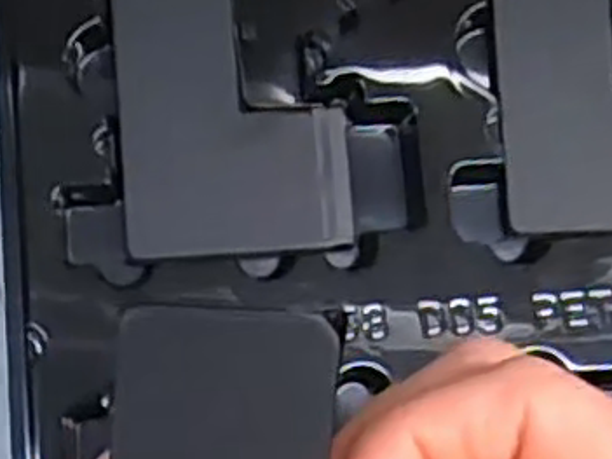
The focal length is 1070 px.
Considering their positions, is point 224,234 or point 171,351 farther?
point 224,234

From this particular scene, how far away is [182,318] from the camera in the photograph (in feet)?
0.486

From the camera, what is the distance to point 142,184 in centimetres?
27.5

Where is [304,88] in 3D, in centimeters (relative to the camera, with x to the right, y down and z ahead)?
(-0.1, -3.7, 28.8)

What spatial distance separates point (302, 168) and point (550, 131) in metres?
0.066

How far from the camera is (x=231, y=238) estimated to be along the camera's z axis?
27.7 centimetres

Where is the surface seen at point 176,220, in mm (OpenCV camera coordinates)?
(-33, -2, 276)

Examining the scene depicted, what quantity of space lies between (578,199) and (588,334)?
0.124 feet

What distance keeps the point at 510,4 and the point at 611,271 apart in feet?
0.250

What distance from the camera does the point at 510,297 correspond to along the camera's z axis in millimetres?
274

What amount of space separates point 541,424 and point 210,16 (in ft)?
0.535

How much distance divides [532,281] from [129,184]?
10.5 centimetres

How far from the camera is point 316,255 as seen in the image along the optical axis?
0.279 metres

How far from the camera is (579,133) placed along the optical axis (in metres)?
0.294

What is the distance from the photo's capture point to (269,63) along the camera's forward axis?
28.9cm

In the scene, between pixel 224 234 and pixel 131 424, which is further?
pixel 224 234

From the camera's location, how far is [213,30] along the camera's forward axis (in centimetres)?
28.8

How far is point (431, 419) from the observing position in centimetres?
16.6

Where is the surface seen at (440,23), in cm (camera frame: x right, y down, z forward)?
(3.4, -5.3, 29.0)

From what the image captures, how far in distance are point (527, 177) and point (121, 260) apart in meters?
0.109
